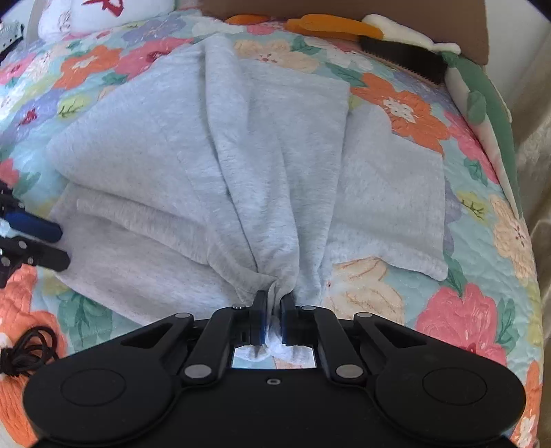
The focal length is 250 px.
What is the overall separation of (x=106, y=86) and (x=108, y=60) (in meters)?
0.116

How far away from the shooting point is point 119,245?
16.9cm

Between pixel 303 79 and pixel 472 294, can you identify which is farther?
pixel 303 79

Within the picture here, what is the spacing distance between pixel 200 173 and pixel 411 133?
289 millimetres

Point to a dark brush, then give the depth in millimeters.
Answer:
[403, 58], 383 millimeters

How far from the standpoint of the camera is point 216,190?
0.605 feet

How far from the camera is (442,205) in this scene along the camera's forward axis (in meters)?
0.247

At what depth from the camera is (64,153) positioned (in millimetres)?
174

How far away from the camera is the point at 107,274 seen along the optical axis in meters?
0.158

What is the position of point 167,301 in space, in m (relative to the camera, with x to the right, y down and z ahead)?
(-0.071, 0.041, 0.160)

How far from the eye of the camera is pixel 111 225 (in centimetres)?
17.5

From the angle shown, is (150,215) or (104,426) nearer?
(104,426)

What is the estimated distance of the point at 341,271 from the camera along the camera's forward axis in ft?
0.645

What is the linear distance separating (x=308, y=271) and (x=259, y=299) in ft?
0.171

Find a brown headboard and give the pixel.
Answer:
(430,20)

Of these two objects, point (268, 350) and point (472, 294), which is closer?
point (268, 350)

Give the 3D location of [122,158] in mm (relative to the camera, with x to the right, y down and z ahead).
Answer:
(-128, -68, 182)

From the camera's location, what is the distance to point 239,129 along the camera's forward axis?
20.6cm

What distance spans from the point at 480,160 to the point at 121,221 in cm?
48.9

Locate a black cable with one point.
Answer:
(27, 348)
